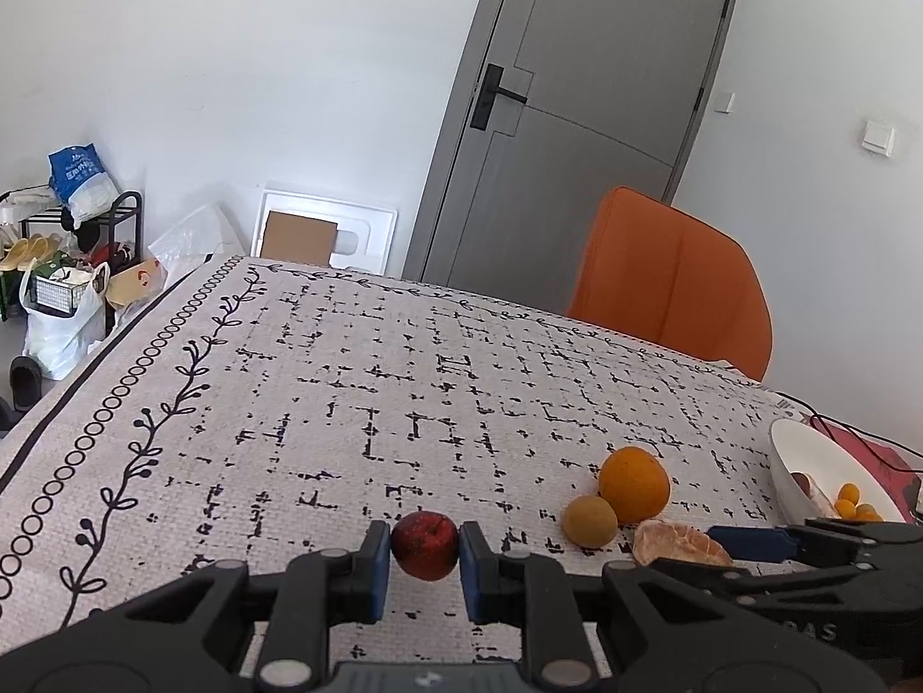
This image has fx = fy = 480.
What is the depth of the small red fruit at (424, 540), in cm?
14.4
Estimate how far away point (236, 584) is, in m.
0.085
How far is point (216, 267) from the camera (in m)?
0.374
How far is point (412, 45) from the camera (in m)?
1.179
